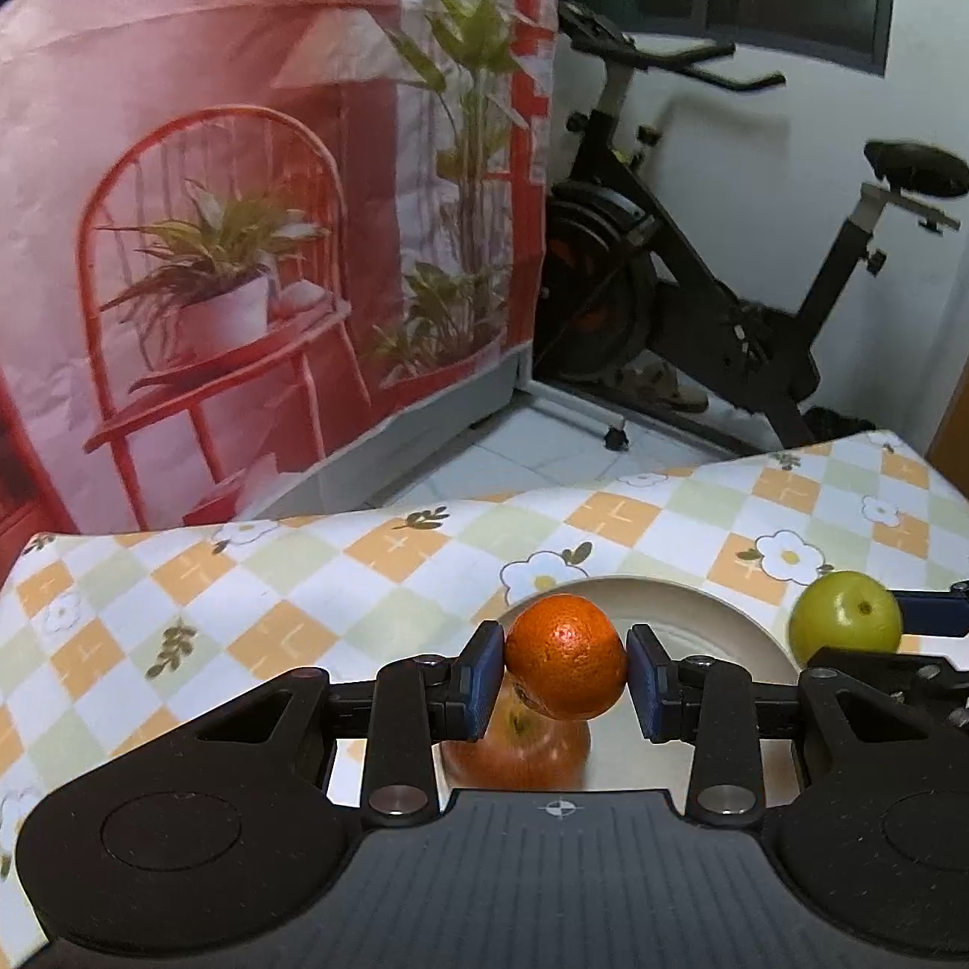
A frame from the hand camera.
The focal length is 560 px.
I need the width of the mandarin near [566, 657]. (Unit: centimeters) 3.0 centimeters
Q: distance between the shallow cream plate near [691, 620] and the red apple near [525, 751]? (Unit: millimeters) approx 143 millimeters
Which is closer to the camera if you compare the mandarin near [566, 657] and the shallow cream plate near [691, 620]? That would be the mandarin.
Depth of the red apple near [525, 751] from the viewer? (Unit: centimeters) Looks like 21.8 centimeters.
